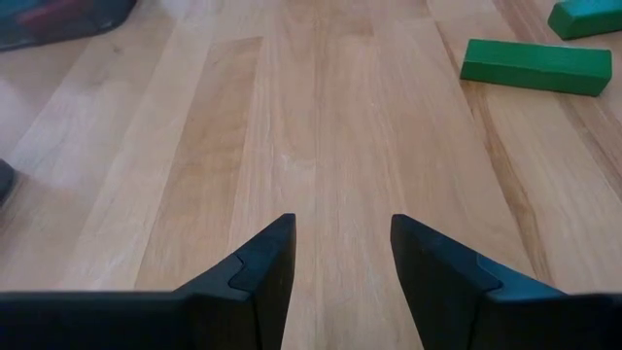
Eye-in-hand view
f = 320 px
Move the jaws to point at the green bar near (540, 67): how far each way? (in centimetres)
=> 12.0 cm right, then 5.4 cm up
Along the approach axis only, how far from the fingertips to the green bar near (540, 67)? (in centimetres)
=> ~9.4 cm
